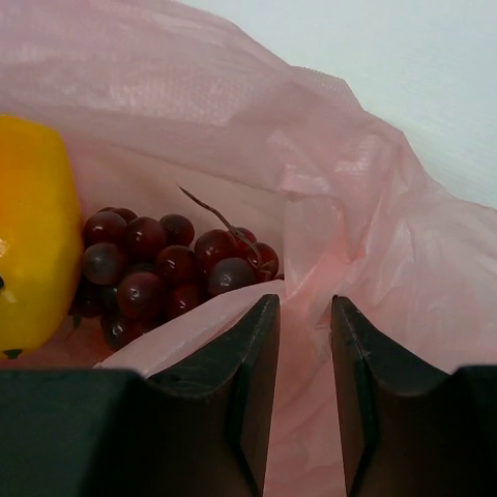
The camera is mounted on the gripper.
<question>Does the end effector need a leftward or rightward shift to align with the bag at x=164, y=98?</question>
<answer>Left.</answer>
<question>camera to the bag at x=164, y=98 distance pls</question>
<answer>0.222 m.</answer>
